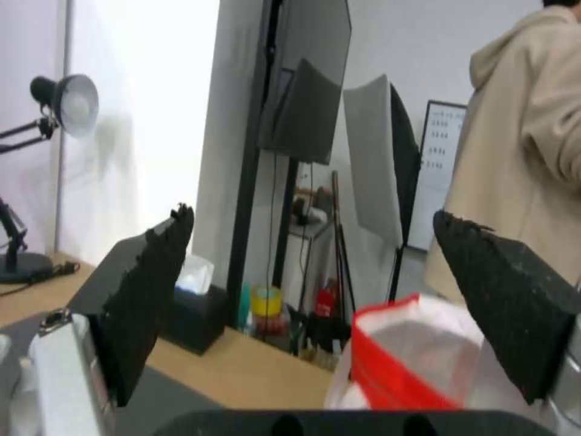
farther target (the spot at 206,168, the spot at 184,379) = the spot at 206,168
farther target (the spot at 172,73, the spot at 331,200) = the spot at 331,200
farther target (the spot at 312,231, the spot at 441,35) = the spot at 441,35
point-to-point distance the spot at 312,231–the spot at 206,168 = 1.38 meters
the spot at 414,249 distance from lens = 2.77 meters
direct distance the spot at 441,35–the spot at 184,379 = 2.96 meters
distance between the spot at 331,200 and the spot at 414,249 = 0.85 meters
